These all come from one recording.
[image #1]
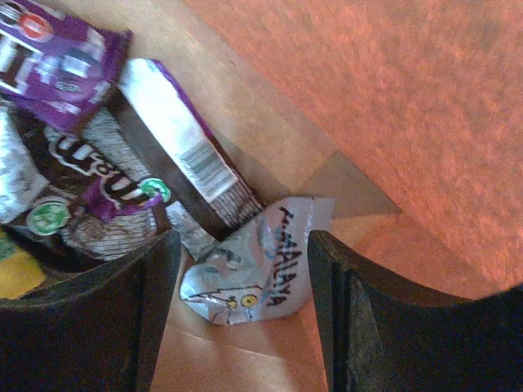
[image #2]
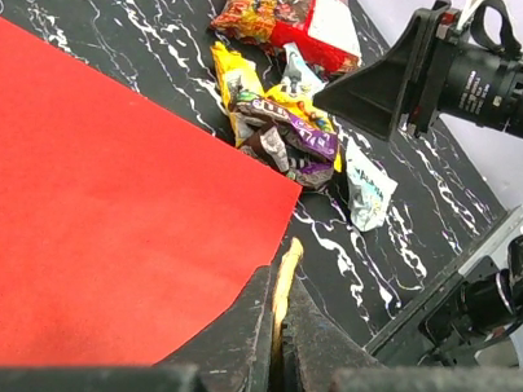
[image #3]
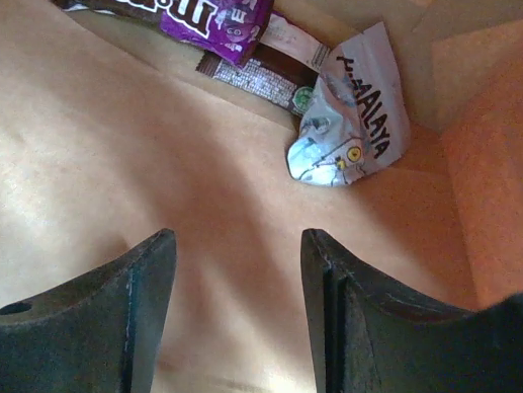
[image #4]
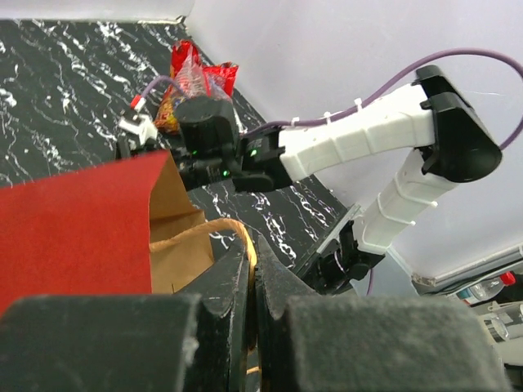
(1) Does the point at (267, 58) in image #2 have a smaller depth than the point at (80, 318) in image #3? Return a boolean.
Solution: false
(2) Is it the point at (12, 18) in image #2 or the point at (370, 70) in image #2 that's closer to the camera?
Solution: the point at (370, 70) in image #2
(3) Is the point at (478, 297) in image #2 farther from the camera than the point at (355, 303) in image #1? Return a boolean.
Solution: true
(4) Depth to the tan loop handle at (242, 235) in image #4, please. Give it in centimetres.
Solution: 13.6cm
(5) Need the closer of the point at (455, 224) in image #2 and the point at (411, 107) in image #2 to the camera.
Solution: the point at (411, 107) in image #2
